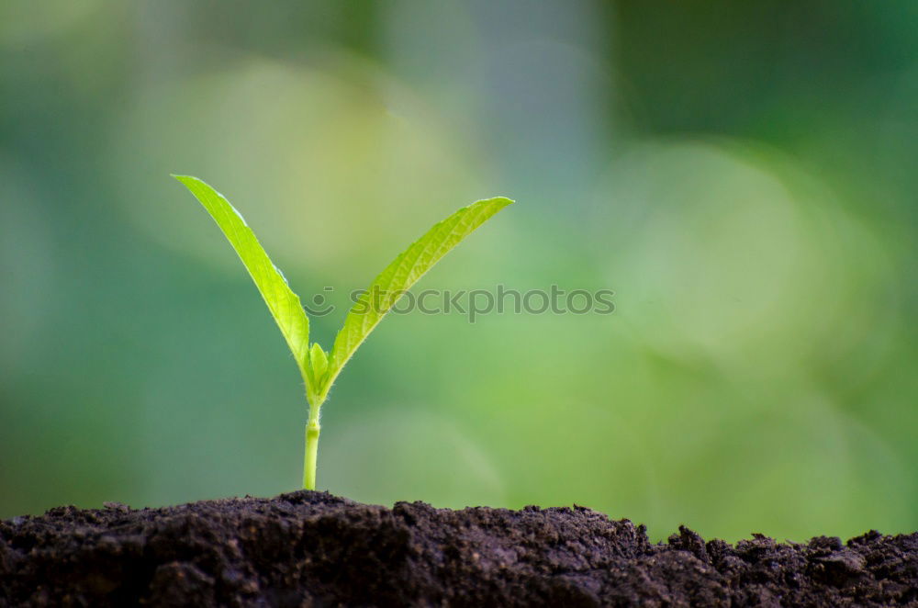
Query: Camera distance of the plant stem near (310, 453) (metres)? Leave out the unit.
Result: 0.175
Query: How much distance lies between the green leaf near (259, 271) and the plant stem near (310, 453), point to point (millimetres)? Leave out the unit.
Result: 33
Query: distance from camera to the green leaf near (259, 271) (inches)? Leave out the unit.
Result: 6.8
